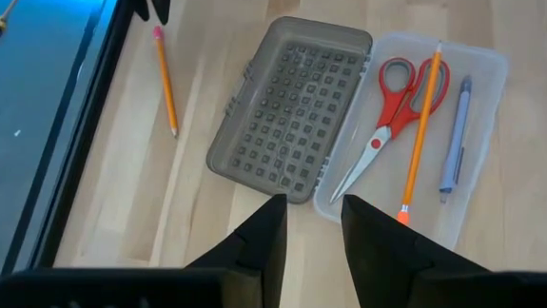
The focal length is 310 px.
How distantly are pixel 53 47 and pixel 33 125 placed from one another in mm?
151

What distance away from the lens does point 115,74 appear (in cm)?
49.4

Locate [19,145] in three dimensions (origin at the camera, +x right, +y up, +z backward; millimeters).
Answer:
(-403, 13, -501)

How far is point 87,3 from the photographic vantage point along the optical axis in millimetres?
558

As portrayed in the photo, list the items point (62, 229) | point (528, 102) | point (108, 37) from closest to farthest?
point (528, 102) → point (62, 229) → point (108, 37)

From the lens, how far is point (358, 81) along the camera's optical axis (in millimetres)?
370

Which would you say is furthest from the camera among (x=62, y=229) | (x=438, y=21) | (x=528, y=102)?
(x=62, y=229)

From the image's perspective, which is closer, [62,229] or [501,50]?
[501,50]

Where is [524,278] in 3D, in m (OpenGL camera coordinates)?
(0.029, -0.014, -0.034)

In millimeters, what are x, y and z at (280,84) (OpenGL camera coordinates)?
(9, 90, -397)

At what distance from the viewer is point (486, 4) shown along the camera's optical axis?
358mm

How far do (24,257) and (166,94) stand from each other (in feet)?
0.94

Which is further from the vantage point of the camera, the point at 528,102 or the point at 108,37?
the point at 108,37

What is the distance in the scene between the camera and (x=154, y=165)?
418 millimetres

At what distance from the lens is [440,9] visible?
373 mm

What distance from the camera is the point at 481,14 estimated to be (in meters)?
0.35

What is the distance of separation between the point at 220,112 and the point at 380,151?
0.693 feet

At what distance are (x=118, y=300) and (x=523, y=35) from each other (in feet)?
1.47

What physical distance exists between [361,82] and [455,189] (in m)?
0.16

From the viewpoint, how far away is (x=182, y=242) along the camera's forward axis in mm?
370

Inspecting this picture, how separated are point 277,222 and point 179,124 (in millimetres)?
375

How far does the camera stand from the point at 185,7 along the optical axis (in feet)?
1.65

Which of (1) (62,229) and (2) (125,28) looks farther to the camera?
(2) (125,28)
